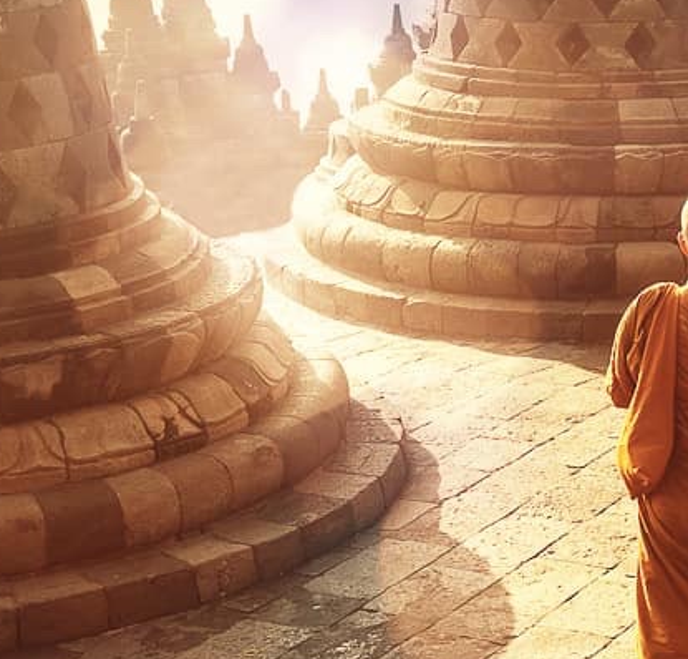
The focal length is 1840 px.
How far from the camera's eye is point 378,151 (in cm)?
952

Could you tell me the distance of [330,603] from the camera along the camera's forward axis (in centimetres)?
579

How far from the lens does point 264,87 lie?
22928mm

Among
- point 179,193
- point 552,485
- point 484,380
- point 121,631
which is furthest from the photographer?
point 179,193

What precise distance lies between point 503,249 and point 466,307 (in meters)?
0.34

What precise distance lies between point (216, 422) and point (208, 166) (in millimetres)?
14044

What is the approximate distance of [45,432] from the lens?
19.5 feet

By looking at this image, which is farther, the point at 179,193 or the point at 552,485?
the point at 179,193

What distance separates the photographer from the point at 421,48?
35.7 feet

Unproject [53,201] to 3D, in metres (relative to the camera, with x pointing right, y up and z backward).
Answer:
(-0.99, 0.44, -6.33)

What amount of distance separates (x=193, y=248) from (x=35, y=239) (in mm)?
718

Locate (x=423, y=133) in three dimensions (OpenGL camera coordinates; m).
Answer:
(0.41, 1.00, -9.38)

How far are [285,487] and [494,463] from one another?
96 cm

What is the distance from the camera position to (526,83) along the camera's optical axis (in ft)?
30.1

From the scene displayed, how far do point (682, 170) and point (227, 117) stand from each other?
521 inches

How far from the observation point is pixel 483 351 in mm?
8520

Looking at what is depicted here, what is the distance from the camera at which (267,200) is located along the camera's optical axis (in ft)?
63.8

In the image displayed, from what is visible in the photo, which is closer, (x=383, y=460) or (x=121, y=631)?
(x=121, y=631)

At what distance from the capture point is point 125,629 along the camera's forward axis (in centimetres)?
568

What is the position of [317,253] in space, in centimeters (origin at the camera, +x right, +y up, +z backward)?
(-14, 40, -965)

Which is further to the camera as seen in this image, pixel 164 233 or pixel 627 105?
pixel 627 105

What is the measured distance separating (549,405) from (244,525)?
6.39ft

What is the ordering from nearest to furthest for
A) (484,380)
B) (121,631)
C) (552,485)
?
(121,631)
(552,485)
(484,380)
